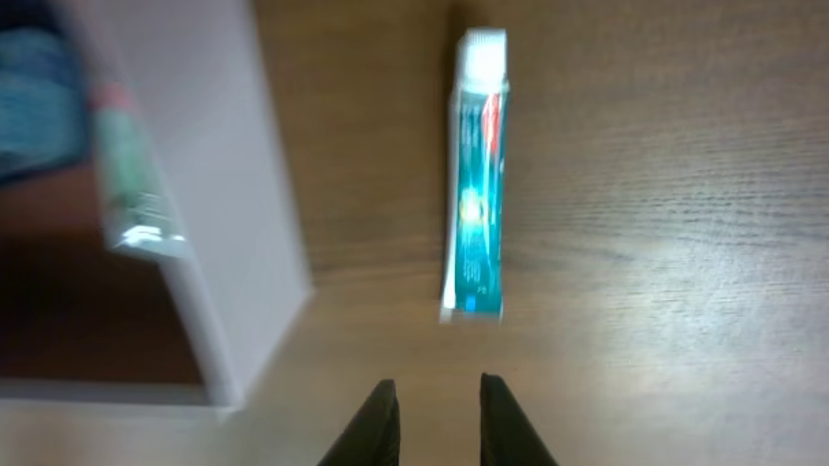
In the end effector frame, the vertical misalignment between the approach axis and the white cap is 2.7 inches up.
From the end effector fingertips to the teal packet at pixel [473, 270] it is 6.0 inches.
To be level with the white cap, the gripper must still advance 5.5 inches.
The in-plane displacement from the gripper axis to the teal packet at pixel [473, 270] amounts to 0.9 inches right and 1.8 inches down.
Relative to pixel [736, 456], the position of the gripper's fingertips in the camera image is higher.
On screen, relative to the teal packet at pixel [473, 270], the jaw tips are lower.
